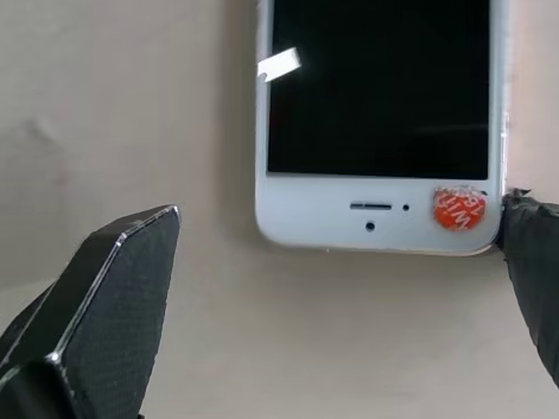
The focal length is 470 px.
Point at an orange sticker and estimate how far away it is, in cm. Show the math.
Pixel: (459, 205)
Edge pixels: (434, 208), (486, 208)
Span in pixels = 486 - 434 = 52 px
Actual span: about 1.1 cm
Distance from the camera = focal length * actual span / span in pixels = 470 * 1.1 / 52 = 9.9 cm
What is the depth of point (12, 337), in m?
0.06
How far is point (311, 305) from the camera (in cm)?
11.5
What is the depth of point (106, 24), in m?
0.13
